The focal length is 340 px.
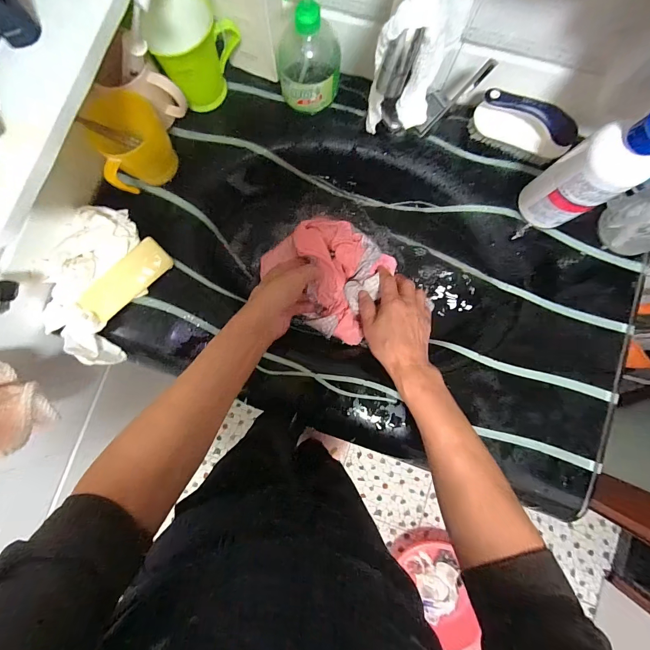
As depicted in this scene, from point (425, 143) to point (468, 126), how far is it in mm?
68

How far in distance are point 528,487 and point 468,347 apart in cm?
18.9

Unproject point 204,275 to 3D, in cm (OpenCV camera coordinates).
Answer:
(-18.6, -7.8, 51.2)

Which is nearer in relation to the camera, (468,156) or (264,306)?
(264,306)

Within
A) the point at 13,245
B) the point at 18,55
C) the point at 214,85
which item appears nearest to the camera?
the point at 18,55

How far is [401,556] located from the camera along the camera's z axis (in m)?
1.201

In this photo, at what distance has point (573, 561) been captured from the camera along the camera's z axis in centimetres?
123.9

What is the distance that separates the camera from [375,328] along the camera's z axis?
0.449 m

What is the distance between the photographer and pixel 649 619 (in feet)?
3.474

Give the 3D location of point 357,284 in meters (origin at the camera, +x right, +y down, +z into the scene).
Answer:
(0.044, -0.060, 0.489)

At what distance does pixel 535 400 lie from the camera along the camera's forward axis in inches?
18.97

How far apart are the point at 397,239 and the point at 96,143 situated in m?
0.433

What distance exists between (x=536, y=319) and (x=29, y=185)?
0.598 meters

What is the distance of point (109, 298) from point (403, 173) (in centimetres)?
47.1

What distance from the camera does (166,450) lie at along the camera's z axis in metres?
0.303

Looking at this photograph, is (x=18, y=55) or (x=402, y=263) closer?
(x=18, y=55)

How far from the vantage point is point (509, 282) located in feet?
1.713

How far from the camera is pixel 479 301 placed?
512 mm

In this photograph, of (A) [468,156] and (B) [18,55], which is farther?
(A) [468,156]

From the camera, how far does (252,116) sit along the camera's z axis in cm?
51.0

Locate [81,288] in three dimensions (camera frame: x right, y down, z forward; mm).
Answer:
(-335, -52, 446)

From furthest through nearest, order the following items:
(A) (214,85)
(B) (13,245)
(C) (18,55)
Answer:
(A) (214,85) → (B) (13,245) → (C) (18,55)

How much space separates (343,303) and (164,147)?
338 millimetres
